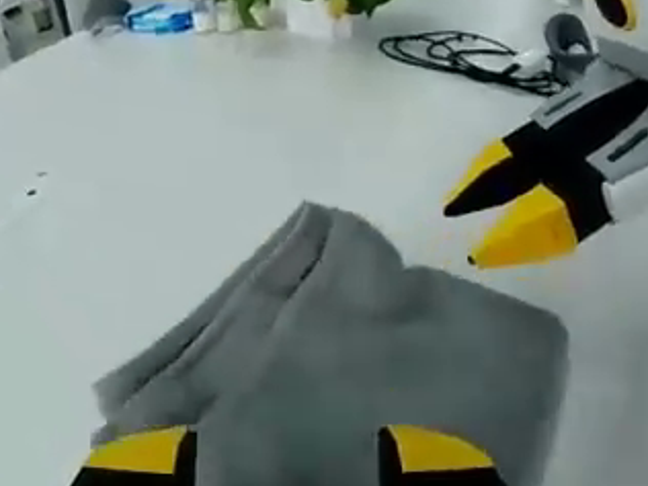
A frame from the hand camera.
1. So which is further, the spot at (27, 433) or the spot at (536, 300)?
the spot at (536, 300)
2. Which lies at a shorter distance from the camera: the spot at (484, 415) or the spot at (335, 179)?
the spot at (484, 415)
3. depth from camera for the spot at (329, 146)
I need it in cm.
40.5 cm
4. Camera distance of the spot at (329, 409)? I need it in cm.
18.5 cm
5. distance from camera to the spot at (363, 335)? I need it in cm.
21.0 cm
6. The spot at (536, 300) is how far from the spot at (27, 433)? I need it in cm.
32.8 cm
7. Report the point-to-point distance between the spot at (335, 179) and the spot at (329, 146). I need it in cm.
5.5 cm
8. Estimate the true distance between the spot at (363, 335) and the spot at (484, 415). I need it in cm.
7.3 cm
